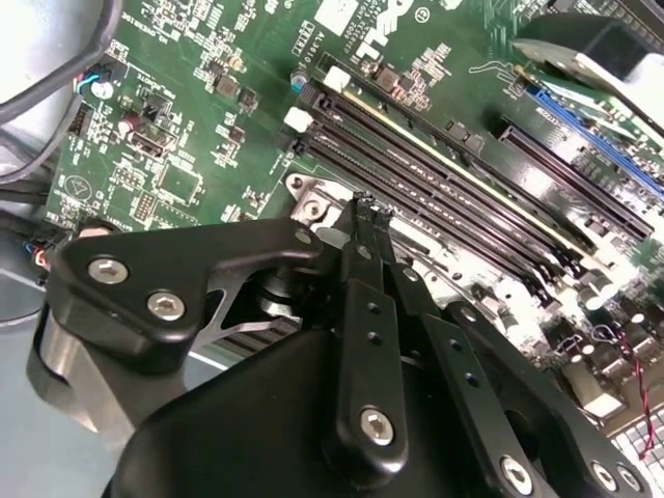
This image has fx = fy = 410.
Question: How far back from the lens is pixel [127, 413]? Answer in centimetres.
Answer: 6.3

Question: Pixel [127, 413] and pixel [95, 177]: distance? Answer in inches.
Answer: 6.2

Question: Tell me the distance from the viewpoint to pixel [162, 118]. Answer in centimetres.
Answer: 17.2

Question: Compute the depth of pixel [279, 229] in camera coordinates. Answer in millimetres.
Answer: 114

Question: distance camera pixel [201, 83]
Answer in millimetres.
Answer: 165

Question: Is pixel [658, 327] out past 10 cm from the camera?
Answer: yes

